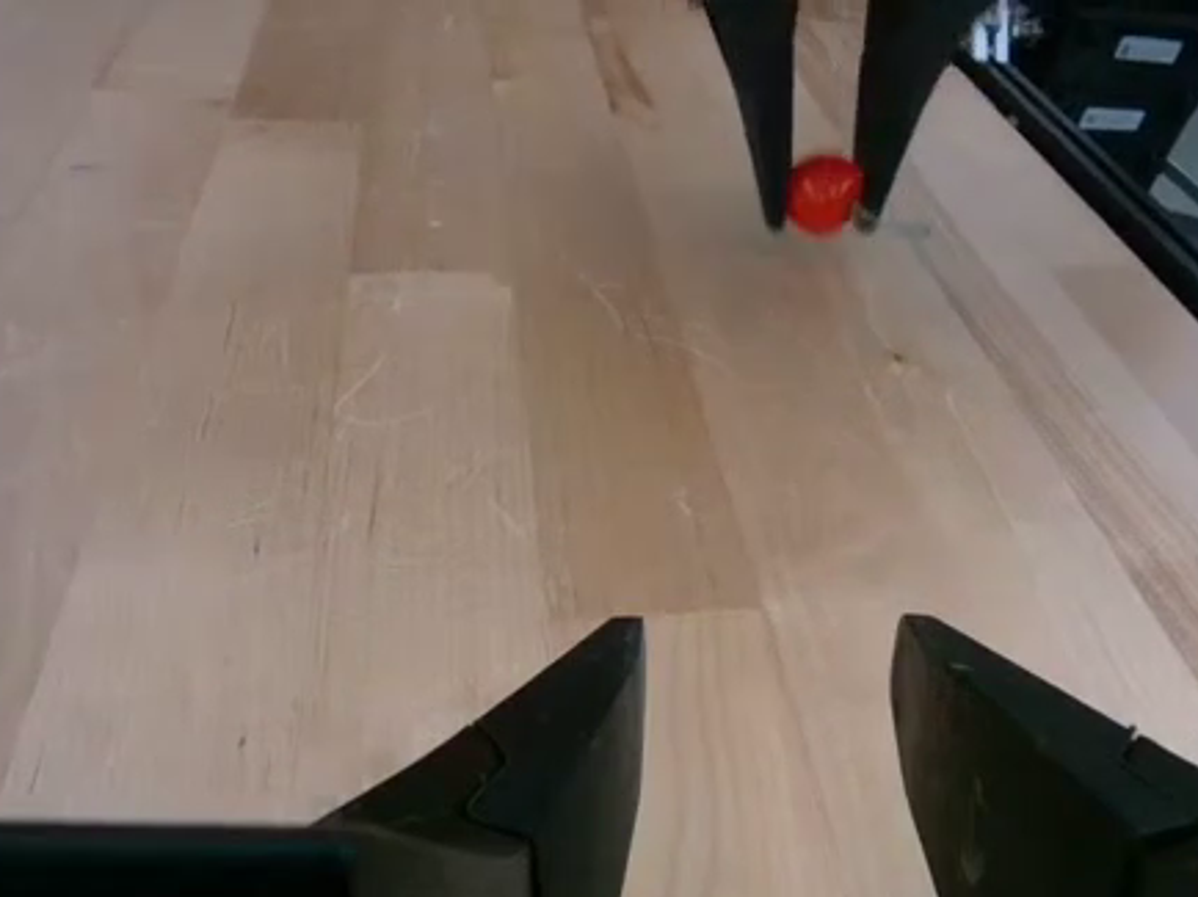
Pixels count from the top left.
Side to side, the width of the red toy fruit @ (826, 178) is about 0.020 m.
From the viewpoint of this photo, the red toy fruit @ (826, 178) is 0.268 m away.
